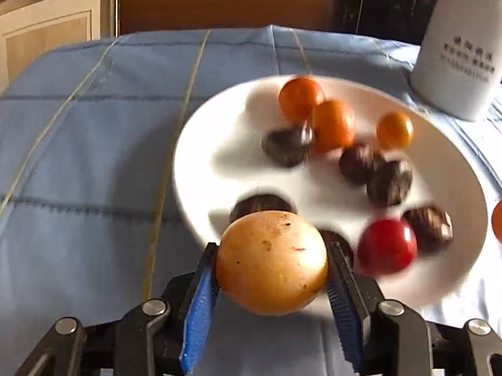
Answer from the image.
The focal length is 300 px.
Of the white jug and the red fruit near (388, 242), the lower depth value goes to the red fruit.
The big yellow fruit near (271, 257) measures 41 millimeters across.
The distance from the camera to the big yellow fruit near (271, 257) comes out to 99 millimeters.
